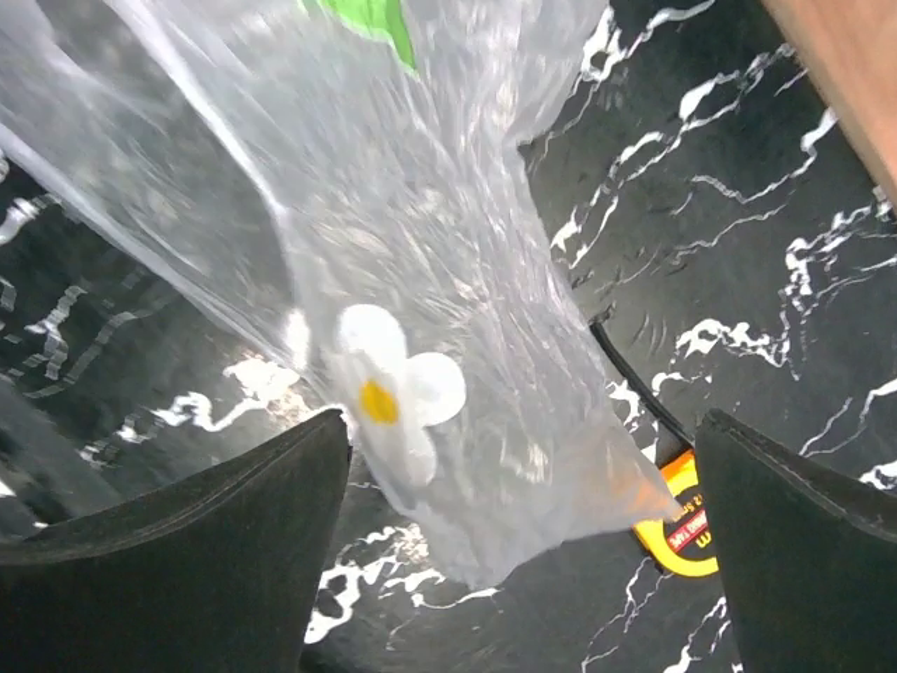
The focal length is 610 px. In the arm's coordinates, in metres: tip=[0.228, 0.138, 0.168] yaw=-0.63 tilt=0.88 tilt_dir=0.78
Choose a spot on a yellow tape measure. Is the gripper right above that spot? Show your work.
Yellow tape measure: at (677, 540)
Spot straight below the gripper: (463, 378)
Offset right in the picture ≈ 0.105 m
Offset up in the picture ≈ -0.083 m
Picture right, in the arm's axes = (cos(yaw), sin(yaw)) = (cos(-0.63), sin(-0.63)) = (0.808, -0.589)
Picture up, in the arm's axes = (-sin(yaw), cos(yaw)) = (0.589, 0.808)
Move = offset right · picture right + offset up · picture up = 0.105 · (0.808, -0.589) + (-0.083) · (0.589, 0.808) = (0.036, -0.129) m
Goal = tip + move = (0.228, 0.138) + (0.036, -0.129) = (0.264, 0.009) m
Distance to move = √(0.036² + (-0.129)²) = 0.134 m
Lined up (within 0.02 m)? 0.134 ≥ 0.02, so no
